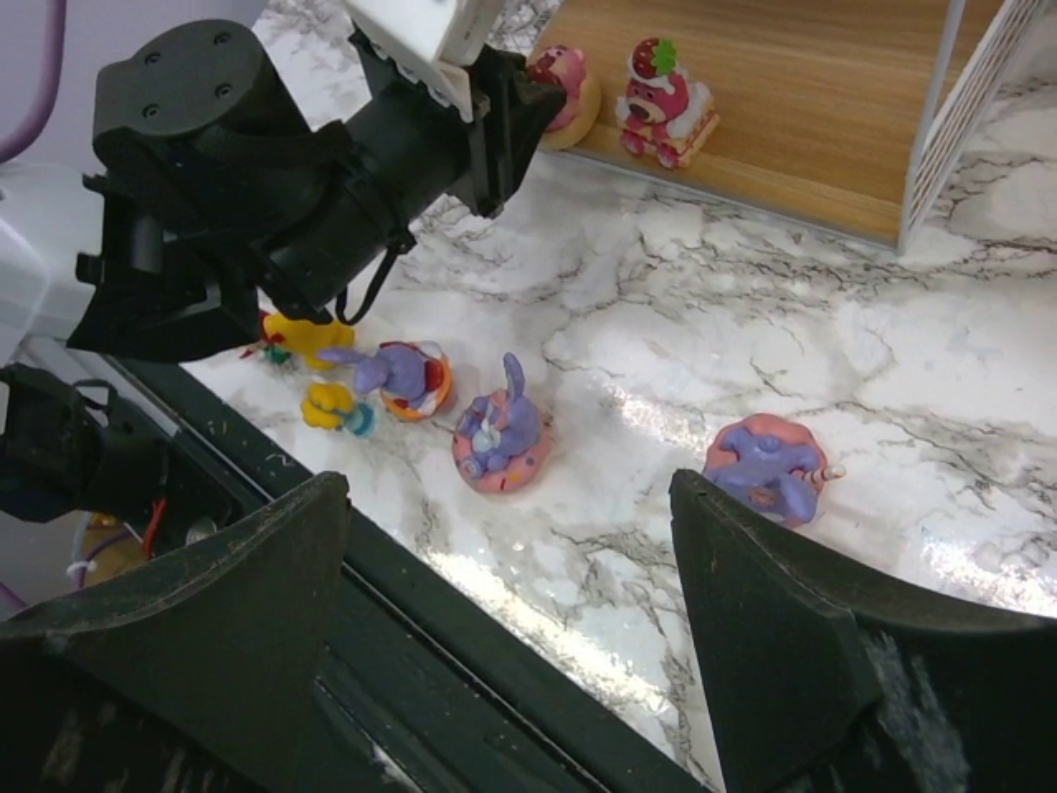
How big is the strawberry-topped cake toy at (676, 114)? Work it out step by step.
Actual size ≈ 5.9 cm
Edges: (627, 80), (707, 136)
Size in the image = √((707 − 627)² + (136 − 80)²) = 98 px
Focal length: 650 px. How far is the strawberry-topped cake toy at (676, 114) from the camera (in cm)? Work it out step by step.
Distance from the camera = focal length × actual size / size in the image = 650 × 5.9 / 98 = 39.1 cm
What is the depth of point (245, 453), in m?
0.494
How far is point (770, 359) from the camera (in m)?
0.351
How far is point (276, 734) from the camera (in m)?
0.105
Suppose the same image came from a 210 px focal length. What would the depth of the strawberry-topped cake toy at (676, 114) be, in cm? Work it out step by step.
Distance from the camera = focal length × actual size / size in the image = 210 × 5.9 / 98 = 12.6 cm
